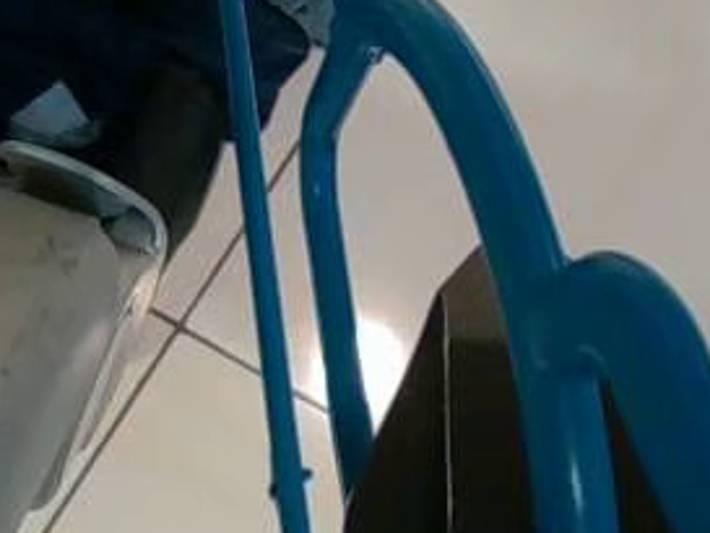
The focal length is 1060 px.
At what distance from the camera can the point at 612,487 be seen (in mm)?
69

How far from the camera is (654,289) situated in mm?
62

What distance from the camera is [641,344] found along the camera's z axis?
6.1 centimetres

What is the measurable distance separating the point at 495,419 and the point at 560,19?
604 mm

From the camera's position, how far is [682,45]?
65.6cm

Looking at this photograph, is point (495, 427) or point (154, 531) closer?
point (495, 427)

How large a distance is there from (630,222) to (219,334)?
275 millimetres

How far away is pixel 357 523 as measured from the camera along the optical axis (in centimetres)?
7.4

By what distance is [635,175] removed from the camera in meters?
0.677

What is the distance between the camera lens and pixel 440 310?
0.288 ft

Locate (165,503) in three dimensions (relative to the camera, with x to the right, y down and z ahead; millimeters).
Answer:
(-121, 149, 708)

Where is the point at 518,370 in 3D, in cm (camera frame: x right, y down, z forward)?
(1.1, 0.7, 7.0)

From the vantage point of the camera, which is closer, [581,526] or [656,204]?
[581,526]

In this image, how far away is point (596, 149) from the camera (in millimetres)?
669

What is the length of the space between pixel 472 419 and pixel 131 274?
10.74 inches
